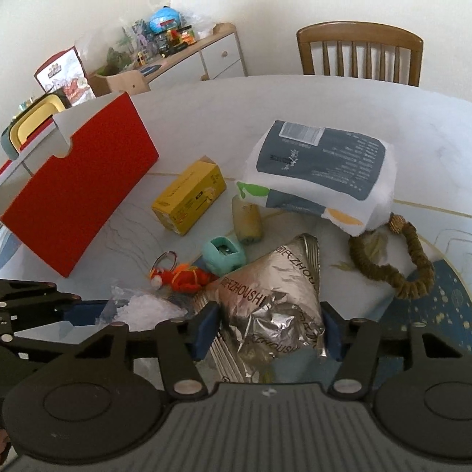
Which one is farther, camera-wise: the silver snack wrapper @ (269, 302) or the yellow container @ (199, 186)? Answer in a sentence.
Comparing the silver snack wrapper @ (269, 302) with the yellow container @ (199, 186), the object at greater depth is the yellow container.
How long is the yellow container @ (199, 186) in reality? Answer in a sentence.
Based on the photo, the length of the yellow container @ (199, 186) is estimated at 7.3 cm.
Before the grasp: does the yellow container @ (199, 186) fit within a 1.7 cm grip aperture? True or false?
False
